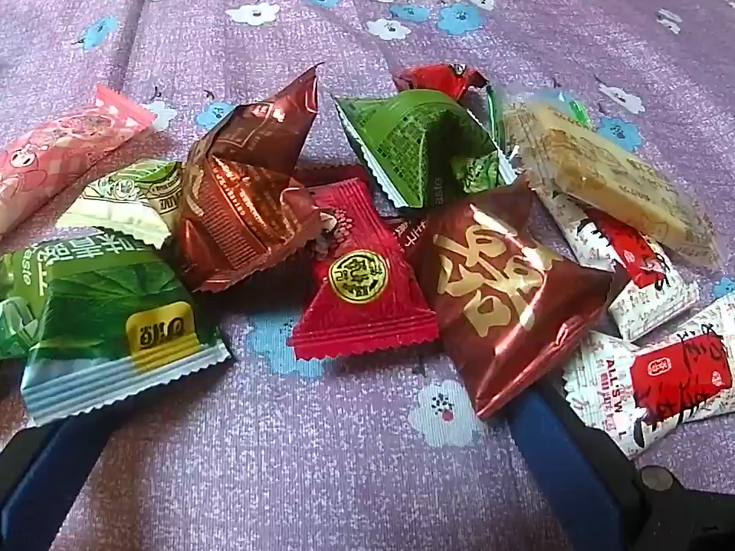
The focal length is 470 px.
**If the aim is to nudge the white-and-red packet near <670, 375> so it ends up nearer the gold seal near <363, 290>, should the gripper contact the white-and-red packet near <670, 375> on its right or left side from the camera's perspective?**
right

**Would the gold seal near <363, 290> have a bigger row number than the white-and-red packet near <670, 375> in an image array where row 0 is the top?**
no

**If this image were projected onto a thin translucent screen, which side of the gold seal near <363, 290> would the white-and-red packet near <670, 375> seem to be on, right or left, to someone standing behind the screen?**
left

